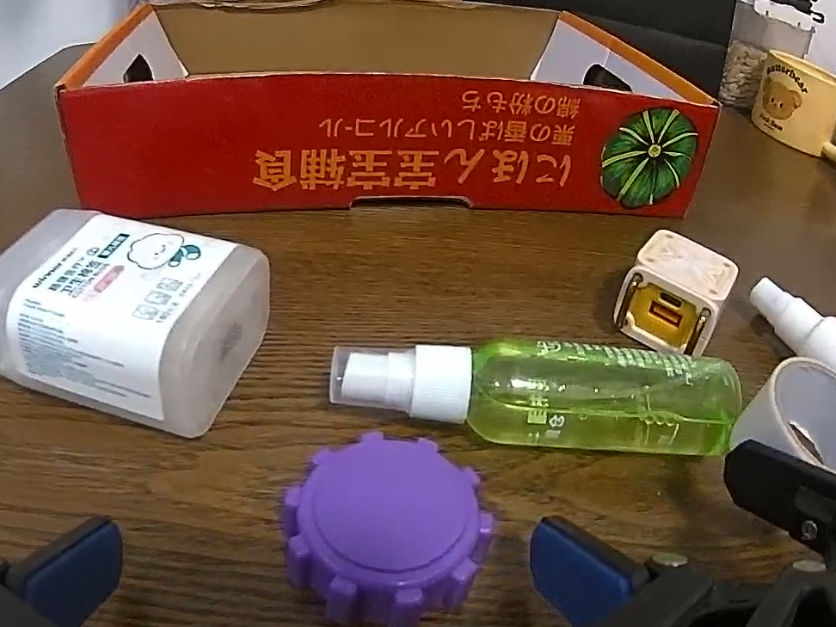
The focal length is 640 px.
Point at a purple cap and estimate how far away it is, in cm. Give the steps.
Pixel: (388, 544)
Edges: (282, 518), (490, 544)
Size in pixels = √((490 - 282)² + (544 - 518)²) = 210 px
True size ≈ 5.2 cm
Distance = focal length × true size / size in pixels = 640 × 5.2 / 210 = 15.8 cm
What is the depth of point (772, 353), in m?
0.232
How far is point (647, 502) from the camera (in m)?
0.177
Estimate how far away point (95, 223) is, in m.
0.209
